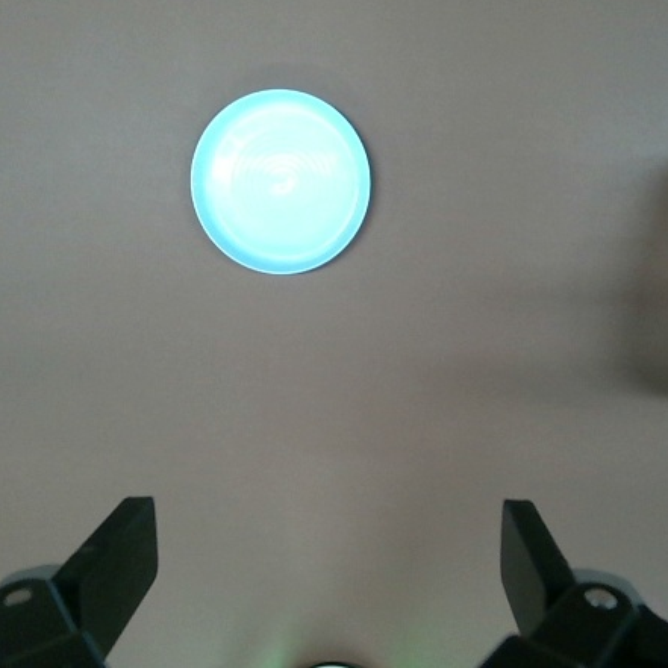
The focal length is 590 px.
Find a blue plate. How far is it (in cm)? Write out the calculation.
Pixel: (280, 168)
Edge pixels: (280, 90), (280, 273)
Span in the image = 273 - 90 = 183 px
Real span ~ 18.4 cm
Distance from the camera = focal length * real span / span in the image = 590 * 18.4 / 183 = 59.3 cm
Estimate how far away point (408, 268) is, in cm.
62.3
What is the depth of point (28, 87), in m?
0.61
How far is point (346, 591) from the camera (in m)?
0.69
